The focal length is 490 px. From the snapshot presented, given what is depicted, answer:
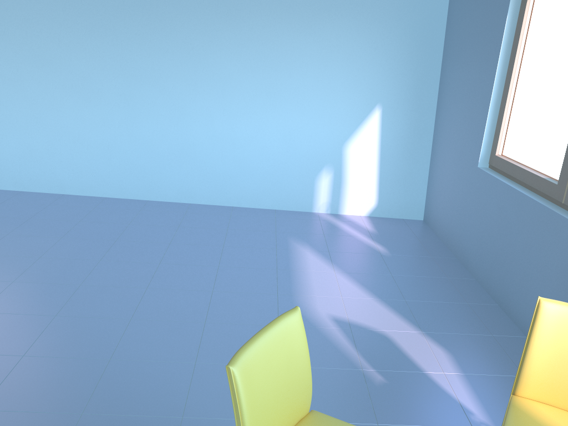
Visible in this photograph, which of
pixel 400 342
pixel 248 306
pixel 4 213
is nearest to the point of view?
pixel 400 342

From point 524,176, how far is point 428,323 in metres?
1.04

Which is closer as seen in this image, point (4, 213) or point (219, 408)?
point (219, 408)

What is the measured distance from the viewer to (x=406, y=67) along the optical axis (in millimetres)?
4234

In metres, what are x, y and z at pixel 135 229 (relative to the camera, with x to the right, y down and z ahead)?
(-1.15, 0.13, 3.81)

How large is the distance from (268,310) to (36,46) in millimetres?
3085

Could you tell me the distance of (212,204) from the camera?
4507mm

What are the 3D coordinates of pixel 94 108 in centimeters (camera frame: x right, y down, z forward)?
(-165, -90, 426)

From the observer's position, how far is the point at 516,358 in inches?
97.5

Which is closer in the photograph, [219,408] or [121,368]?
[219,408]

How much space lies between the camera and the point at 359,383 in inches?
86.8

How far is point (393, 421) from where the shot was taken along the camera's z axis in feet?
6.52

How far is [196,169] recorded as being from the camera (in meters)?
4.41

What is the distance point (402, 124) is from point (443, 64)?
1.97 feet

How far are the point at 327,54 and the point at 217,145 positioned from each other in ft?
4.02

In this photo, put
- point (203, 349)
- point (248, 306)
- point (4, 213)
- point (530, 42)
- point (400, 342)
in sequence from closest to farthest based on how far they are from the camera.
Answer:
point (203, 349), point (400, 342), point (248, 306), point (530, 42), point (4, 213)

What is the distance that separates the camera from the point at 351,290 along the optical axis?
3.07 metres

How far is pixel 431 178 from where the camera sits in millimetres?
4339

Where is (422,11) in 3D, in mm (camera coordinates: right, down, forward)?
(1169, -1698, 4154)

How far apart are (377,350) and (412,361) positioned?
0.18 m

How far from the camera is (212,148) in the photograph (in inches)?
171

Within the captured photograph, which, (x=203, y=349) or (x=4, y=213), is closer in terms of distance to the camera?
(x=203, y=349)

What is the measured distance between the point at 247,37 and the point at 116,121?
1.35 m
